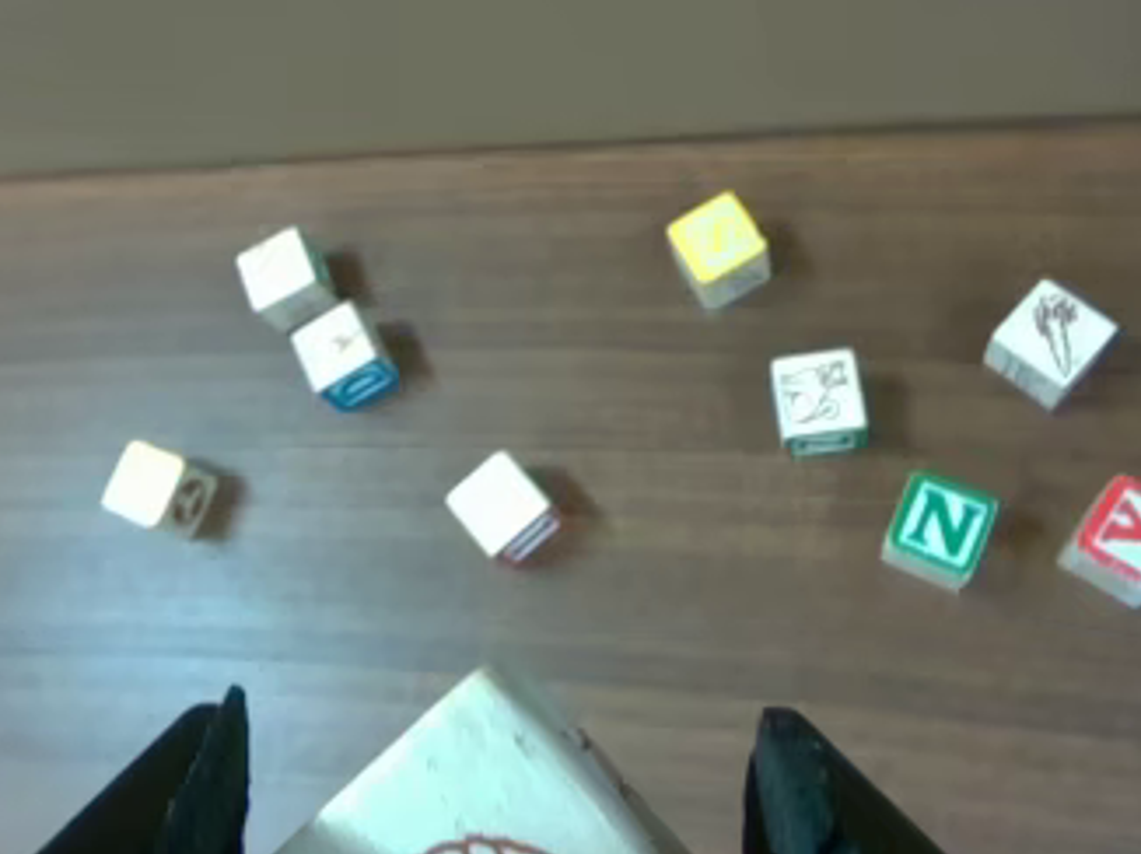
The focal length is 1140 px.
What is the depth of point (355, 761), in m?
0.445
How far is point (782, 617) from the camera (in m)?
0.422
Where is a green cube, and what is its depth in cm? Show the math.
Pixel: (943, 523)
Opposite edges: (922, 574), (958, 483)
Size in the image = √((958 - 922)² + (574 - 483)²) = 98 px
Real size ≈ 3.4 cm
Depth = focal length × real size / size in the image = 1140 × 3.4 / 98 = 39.6 cm
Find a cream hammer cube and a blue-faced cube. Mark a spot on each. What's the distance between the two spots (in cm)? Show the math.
Cream hammer cube: at (1051, 337), depth ≈ 40.2 cm
Blue-faced cube: at (337, 344), depth ≈ 47.6 cm
Difference across the image ≈ 26.4 cm
Depth difference = 47.6 - 40.2 = 7.4 cm
Distance = √(difference across the image² + depth difference²) = √(26.4² + 7.4²) = 27.4 cm
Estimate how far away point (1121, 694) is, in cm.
38.4
